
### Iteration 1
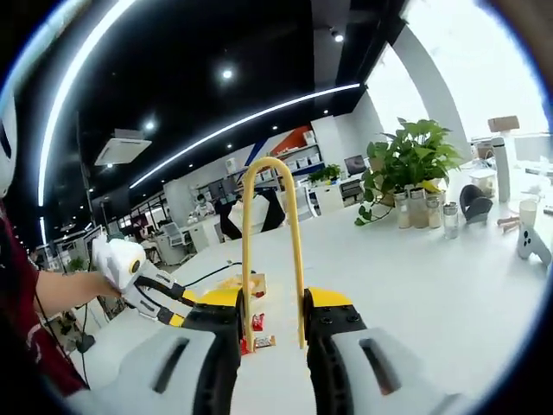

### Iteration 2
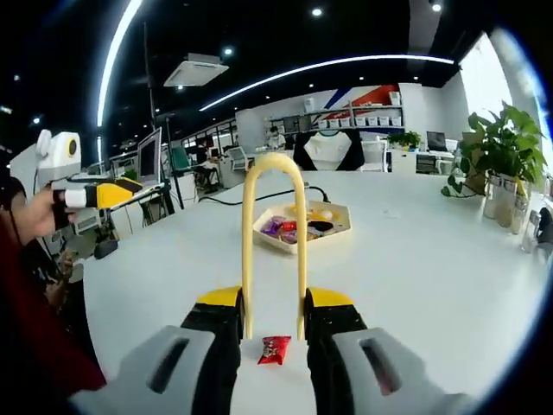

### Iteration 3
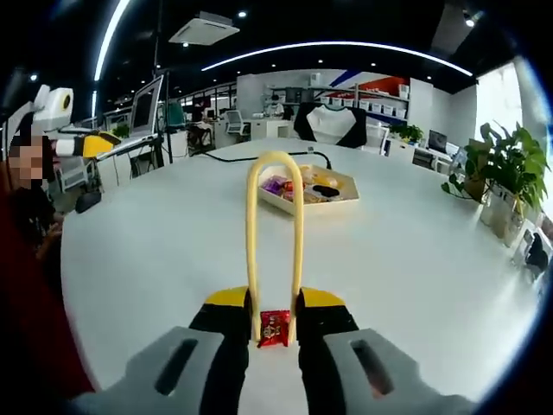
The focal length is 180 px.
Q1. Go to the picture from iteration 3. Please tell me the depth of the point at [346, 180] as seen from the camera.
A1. 0.37m

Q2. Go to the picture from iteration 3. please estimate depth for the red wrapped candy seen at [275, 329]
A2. 0.12m

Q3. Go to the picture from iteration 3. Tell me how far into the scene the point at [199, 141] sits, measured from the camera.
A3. 4.01m

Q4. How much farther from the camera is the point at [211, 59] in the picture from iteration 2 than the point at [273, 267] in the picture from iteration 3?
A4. 1.96m

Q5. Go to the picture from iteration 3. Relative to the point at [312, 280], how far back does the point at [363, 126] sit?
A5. 0.73m

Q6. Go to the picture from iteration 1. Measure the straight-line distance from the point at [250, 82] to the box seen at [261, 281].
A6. 3.23m

